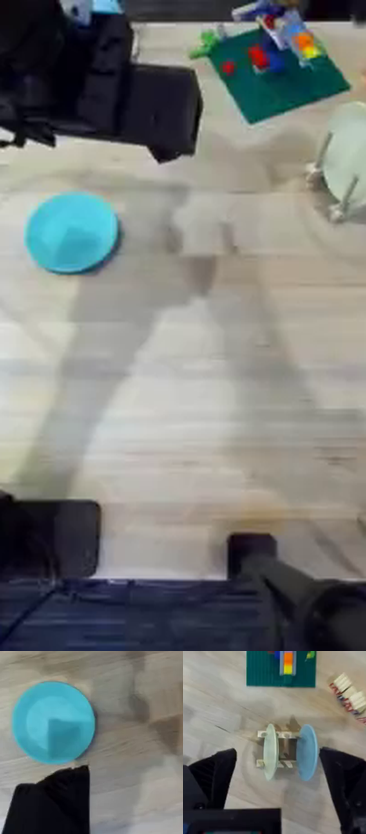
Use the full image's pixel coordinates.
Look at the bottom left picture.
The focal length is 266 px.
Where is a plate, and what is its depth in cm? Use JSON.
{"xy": [53, 721], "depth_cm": 37.3}
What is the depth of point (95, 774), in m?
0.400
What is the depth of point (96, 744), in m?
0.390
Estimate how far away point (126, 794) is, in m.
0.410
